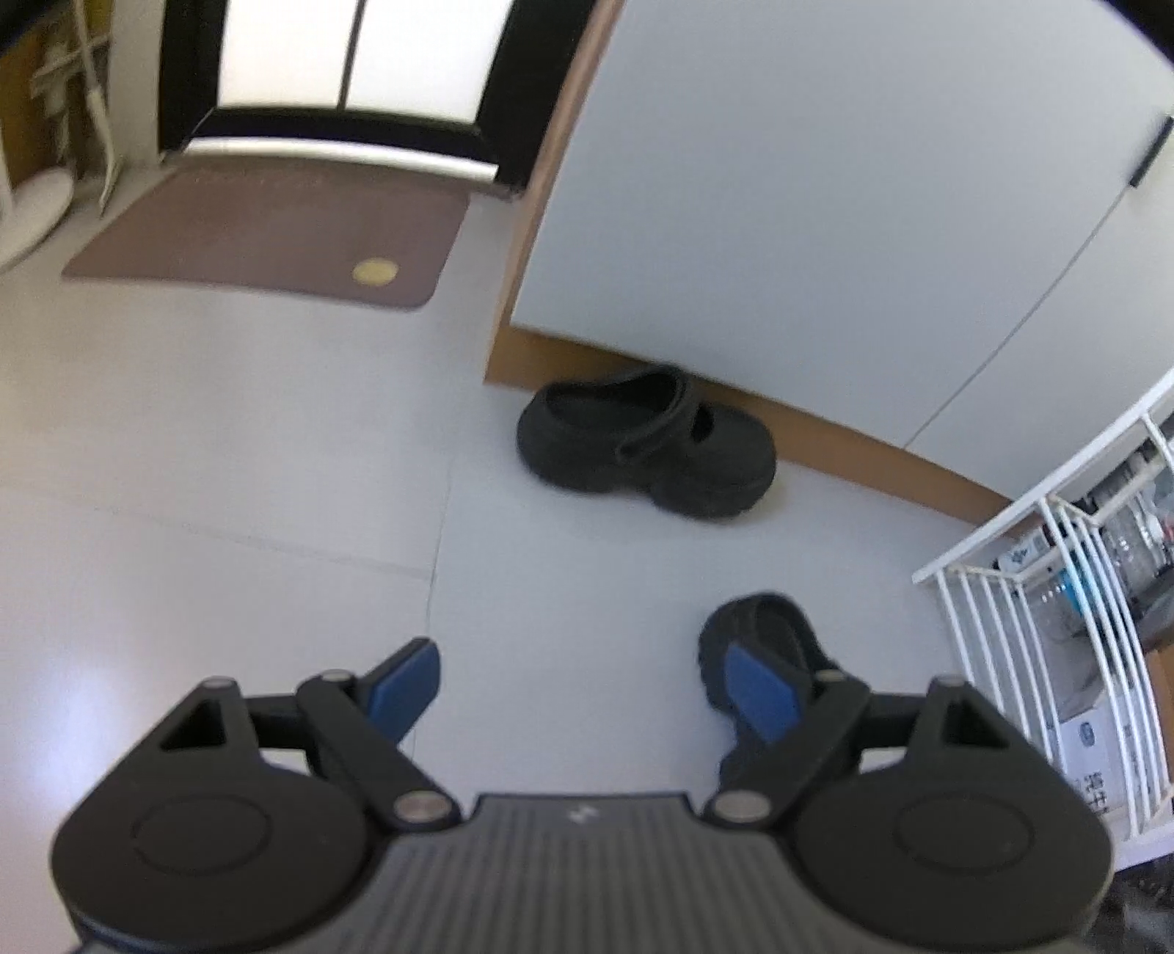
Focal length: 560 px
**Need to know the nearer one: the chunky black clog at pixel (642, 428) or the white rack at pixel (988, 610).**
the chunky black clog

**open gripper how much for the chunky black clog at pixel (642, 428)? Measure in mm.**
approximately 119mm

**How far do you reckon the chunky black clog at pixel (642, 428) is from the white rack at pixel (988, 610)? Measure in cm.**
approximately 62.2cm

